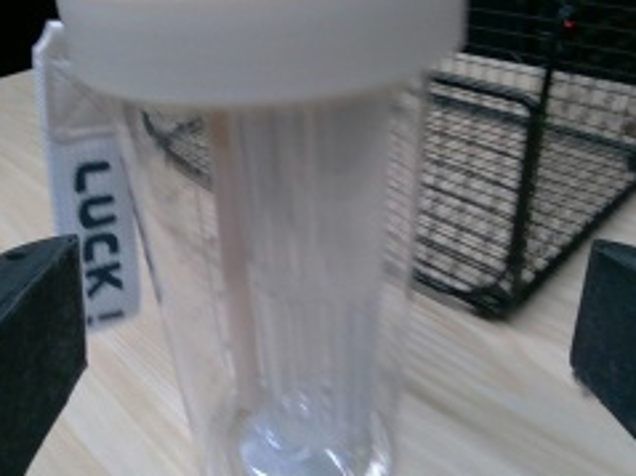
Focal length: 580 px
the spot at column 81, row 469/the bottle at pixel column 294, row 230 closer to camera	the bottle at pixel column 294, row 230
